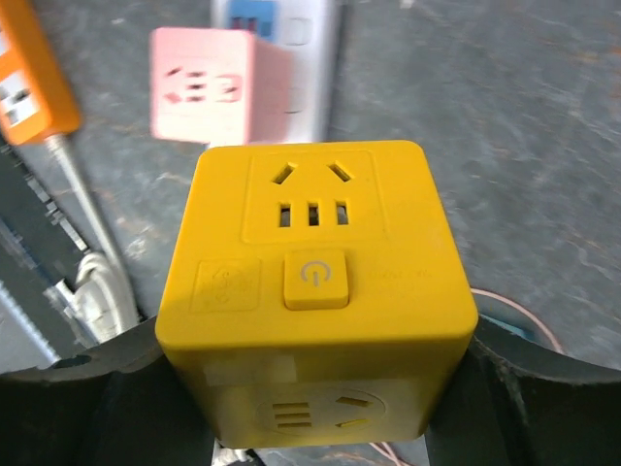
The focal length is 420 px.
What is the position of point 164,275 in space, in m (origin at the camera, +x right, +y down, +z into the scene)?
(-0.128, 0.037, 0.374)

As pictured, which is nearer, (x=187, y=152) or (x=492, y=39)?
(x=492, y=39)

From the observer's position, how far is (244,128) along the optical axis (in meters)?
0.226

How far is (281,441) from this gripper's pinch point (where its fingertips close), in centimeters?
5.5

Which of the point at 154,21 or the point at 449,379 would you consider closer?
the point at 449,379

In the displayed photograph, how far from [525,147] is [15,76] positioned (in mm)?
382

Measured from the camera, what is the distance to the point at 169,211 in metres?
0.357

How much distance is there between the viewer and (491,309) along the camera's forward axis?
0.297 m

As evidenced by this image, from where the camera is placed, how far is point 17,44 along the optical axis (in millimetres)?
330

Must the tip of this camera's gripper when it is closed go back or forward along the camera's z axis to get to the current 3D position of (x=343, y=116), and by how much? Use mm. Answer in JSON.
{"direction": "forward", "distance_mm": 148}

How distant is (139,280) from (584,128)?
36.7 centimetres

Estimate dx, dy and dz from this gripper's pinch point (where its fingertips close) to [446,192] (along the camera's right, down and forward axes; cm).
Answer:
(9.1, -4.5, 13.8)

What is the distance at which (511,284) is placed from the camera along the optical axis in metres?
0.289

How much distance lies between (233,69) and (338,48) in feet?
0.326

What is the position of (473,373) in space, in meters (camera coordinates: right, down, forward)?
(0.032, 0.027, 0.080)

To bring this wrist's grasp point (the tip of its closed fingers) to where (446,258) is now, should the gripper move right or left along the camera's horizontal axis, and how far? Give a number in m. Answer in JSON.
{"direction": "right", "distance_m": 0.024}

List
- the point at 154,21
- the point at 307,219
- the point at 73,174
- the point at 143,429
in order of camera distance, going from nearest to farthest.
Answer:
the point at 143,429 → the point at 307,219 → the point at 154,21 → the point at 73,174

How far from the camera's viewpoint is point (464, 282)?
7.9cm

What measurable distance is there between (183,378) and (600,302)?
11.54 inches

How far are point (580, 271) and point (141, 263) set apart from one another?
0.349 meters

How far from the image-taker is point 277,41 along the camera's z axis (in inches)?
10.58

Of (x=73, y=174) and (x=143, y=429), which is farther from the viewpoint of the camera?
(x=73, y=174)

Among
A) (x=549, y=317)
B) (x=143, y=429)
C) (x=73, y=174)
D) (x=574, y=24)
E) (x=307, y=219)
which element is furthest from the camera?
(x=73, y=174)

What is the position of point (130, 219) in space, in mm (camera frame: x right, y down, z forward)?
(-157, -11, 371)

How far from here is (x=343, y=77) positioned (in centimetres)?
29.1

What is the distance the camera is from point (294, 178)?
101 mm

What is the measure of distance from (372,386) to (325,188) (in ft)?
0.147
